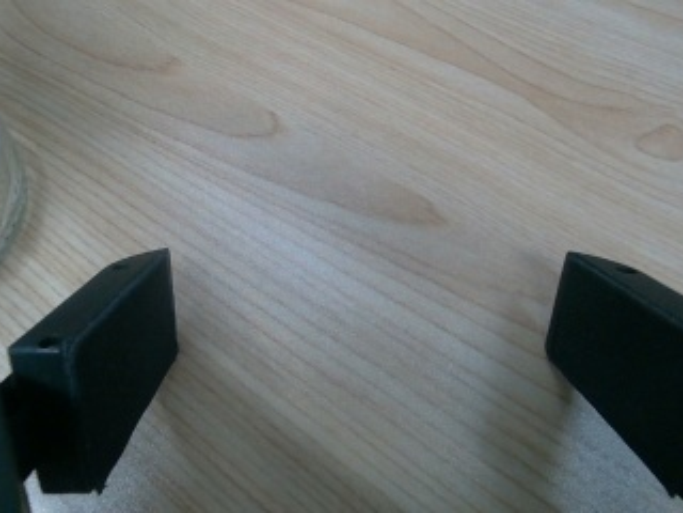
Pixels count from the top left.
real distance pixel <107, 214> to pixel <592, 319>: 111 mm
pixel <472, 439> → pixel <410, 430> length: 13 mm
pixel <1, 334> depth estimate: 101 mm
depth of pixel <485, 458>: 95 mm
